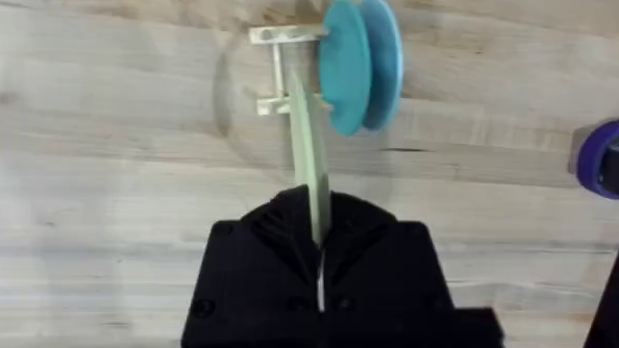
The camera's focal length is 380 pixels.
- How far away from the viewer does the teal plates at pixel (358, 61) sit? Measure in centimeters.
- Roughly 29.4 centimeters
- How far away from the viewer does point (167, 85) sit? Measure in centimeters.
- Roughly 37.9 centimeters
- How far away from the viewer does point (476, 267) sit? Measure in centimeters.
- Roughly 49.8 centimeters
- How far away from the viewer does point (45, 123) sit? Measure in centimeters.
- Roughly 37.4 centimeters
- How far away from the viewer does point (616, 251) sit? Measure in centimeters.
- Roughly 52.3 centimeters
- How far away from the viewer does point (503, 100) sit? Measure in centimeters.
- Roughly 43.3 centimeters
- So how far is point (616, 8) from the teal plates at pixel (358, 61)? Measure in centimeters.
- Roughly 34.5 centimeters
